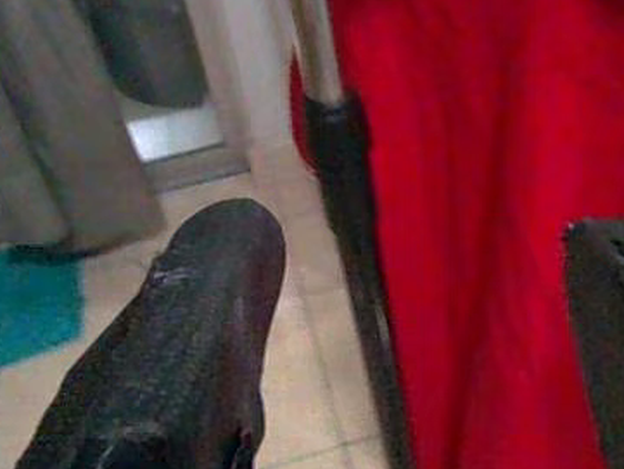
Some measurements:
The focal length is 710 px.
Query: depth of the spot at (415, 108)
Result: Roughly 38.8 centimeters.
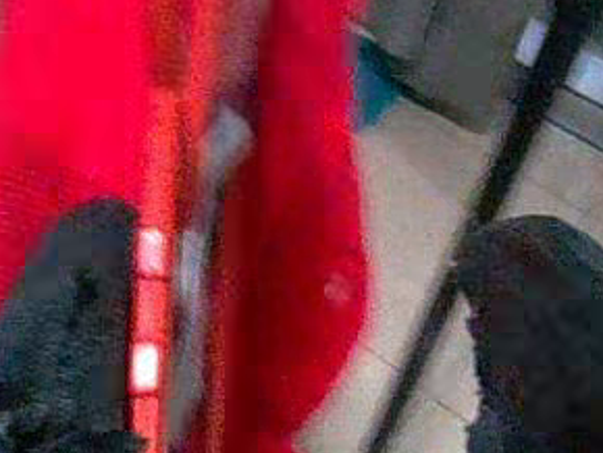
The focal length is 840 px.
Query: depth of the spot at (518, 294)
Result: Roughly 8.8 centimeters.
